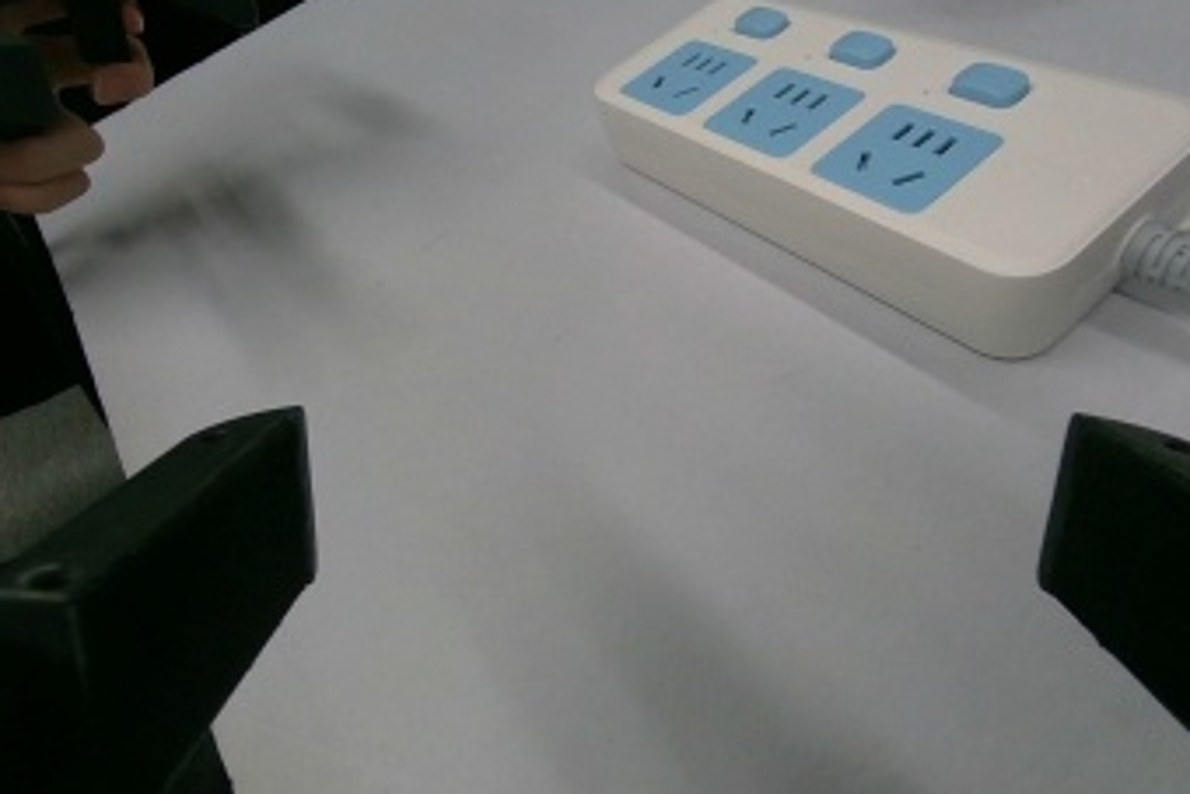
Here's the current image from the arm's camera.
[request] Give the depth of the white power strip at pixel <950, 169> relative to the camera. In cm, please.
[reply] 18.1 cm
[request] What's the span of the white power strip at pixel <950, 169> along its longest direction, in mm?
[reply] 157 mm
